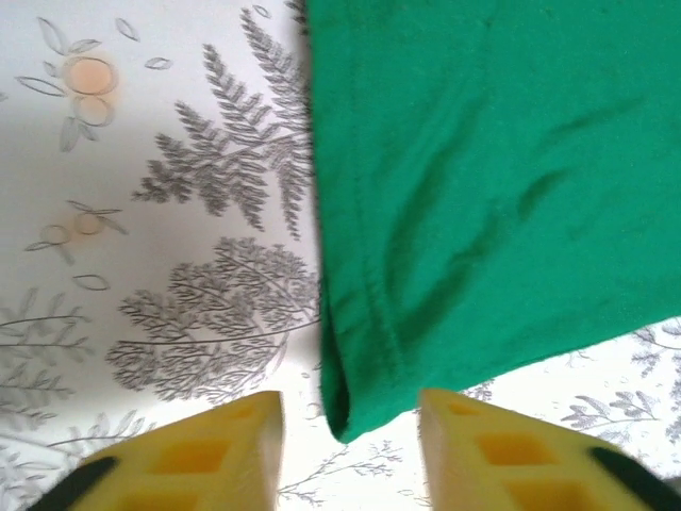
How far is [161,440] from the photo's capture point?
2.77 inches

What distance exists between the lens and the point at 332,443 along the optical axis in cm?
15.5

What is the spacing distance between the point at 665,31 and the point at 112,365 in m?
0.29

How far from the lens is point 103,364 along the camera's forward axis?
125 millimetres

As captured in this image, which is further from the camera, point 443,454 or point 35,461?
point 35,461

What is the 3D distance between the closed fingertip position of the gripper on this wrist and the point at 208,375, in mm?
64

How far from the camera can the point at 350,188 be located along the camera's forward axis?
0.15 metres

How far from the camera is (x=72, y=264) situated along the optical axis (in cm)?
12.1

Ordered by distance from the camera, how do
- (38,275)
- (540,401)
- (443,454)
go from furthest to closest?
(540,401) → (38,275) → (443,454)

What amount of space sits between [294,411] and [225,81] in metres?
0.12

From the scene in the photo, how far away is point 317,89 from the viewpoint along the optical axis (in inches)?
5.66

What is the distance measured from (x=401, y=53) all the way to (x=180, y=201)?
9.8cm

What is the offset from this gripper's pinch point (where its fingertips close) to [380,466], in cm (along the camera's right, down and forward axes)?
(1.2, 4.9, 6.9)

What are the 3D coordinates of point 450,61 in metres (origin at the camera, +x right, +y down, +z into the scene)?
(0.042, -0.077, 0.163)

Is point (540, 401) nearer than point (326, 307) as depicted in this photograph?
No

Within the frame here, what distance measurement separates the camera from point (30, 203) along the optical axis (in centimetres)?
11.7

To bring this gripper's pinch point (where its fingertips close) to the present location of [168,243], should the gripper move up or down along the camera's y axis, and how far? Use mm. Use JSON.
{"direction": "up", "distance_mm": 38}

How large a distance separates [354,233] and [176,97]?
0.243ft

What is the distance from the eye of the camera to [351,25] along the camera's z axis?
148 mm

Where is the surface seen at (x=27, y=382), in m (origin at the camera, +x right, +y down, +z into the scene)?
(-0.092, 0.037, 0.118)

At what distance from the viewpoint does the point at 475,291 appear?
0.560 ft

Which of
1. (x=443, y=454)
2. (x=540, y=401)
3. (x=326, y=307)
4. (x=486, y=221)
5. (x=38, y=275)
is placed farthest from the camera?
(x=540, y=401)

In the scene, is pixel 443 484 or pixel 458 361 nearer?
pixel 443 484

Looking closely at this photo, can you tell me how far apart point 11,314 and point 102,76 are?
0.07 metres

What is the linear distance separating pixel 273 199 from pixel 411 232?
0.05m

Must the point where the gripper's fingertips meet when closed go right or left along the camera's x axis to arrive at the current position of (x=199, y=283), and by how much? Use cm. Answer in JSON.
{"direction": "left", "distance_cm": 4.9}

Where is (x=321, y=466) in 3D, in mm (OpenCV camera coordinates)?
(-8, 78, 153)
